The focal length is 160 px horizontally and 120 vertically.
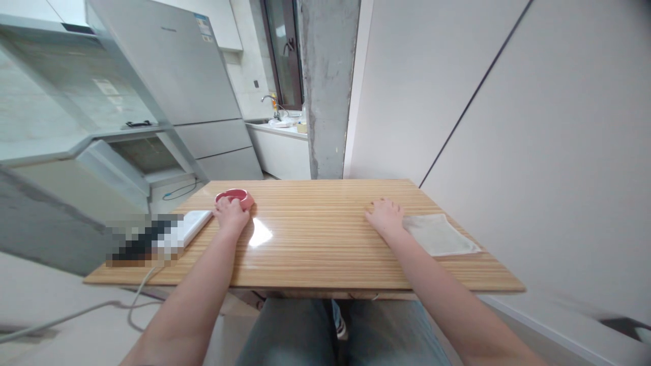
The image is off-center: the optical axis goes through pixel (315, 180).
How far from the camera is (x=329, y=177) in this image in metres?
0.964

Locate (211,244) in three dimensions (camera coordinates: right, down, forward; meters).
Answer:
(-0.228, 0.186, 0.346)

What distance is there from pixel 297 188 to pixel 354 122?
47.0 centimetres

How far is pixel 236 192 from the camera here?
0.510m

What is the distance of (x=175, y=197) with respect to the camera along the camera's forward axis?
187.9 cm

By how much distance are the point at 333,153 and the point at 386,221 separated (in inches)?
22.28

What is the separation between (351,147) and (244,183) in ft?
1.828

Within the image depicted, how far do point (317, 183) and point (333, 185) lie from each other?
2.44 inches

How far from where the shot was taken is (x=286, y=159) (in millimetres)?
1724

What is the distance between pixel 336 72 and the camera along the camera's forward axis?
23.08 inches

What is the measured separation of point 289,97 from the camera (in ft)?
6.154

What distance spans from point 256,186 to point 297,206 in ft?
0.751

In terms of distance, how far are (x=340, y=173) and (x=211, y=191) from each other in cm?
61.9

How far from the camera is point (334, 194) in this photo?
1.857 ft

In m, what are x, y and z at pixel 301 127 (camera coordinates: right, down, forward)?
(-0.092, -0.480, 1.075)

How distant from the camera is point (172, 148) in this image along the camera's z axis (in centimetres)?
166.7

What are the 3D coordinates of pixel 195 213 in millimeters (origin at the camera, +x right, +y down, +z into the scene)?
(-368, 132, 482)

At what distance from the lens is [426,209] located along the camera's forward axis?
19.26 inches
